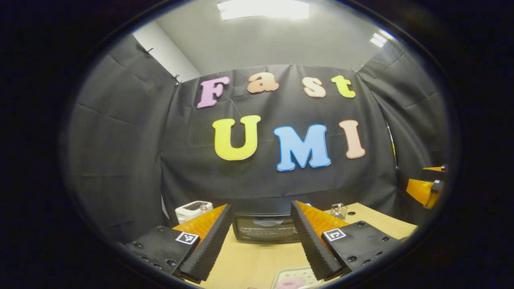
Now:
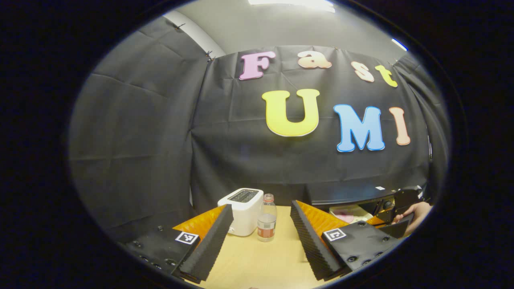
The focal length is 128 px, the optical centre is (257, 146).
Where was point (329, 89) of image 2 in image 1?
[273, 112]
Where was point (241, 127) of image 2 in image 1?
[196, 151]
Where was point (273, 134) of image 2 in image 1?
[220, 158]
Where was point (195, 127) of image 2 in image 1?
[162, 151]
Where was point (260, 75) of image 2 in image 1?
[214, 103]
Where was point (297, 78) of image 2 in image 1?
[244, 105]
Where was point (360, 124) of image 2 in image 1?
[302, 143]
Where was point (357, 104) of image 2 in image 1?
[300, 124]
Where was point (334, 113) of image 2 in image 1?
[274, 136]
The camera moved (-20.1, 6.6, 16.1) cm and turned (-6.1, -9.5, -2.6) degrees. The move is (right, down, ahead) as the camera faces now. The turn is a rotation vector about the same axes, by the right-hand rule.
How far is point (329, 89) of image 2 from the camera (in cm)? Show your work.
Same point in image 1: (273, 112)
Lens distortion: too large to triangulate
Estimated depth ≈ 65.8 cm
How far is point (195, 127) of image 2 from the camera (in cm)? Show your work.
Same point in image 1: (162, 151)
Lens distortion: too large to triangulate
Estimated depth ≈ 83.0 cm
